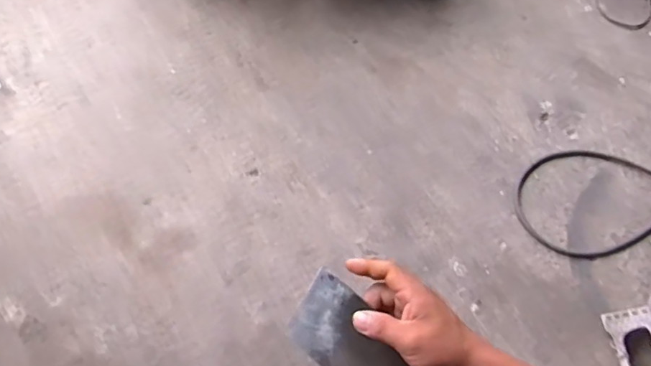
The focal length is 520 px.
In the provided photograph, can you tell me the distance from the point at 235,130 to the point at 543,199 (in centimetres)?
105.3

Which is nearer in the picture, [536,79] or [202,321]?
[202,321]

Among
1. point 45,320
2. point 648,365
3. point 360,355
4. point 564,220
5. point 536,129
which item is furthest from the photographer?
point 536,129

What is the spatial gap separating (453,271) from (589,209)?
531 mm

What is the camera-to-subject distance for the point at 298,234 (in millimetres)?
1591

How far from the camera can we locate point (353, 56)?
1976mm

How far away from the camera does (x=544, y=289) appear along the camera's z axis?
1.55m

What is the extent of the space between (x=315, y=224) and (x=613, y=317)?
900 millimetres

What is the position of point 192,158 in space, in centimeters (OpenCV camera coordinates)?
(-41.7, -7.5, 166.1)

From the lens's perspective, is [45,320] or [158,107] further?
[158,107]

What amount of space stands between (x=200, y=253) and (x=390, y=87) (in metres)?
0.92

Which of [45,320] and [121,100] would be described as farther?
[121,100]

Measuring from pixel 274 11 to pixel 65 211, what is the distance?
1078 mm

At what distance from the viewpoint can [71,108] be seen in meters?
1.79

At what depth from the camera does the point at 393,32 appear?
76.51 inches

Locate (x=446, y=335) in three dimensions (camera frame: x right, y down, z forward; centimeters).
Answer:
(10.9, 13.7, 46.2)

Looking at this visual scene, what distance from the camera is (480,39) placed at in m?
2.04

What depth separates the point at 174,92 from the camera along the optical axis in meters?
1.84

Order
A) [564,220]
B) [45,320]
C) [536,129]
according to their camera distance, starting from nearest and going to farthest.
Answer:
[45,320], [564,220], [536,129]

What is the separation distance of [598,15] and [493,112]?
73.1 centimetres

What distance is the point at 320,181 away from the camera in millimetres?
1670

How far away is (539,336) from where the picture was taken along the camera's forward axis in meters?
1.47

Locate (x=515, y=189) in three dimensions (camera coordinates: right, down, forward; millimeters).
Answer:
(633, 21, 1721)
